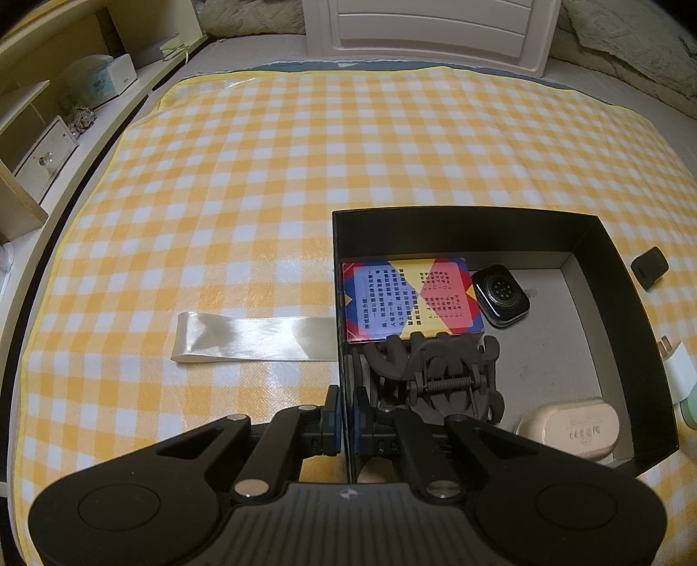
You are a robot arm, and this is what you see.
The estimated depth of the beige earbud case at pixel (571, 428) from the camera is 0.146 m.
Between point (271, 445) and the black open box at pixel (605, 270), the more distant from the lens is the black open box at pixel (605, 270).
From the viewpoint of this photo, the cream ribbon at pixel (252, 337) is 0.211 m away.
The estimated depth of the colourful card box at pixel (409, 300) from the camera is 0.209 m.
The range from the camera to point (373, 446) is 0.098 m.
By my estimate, point (119, 102) is 0.409 m from the camera.
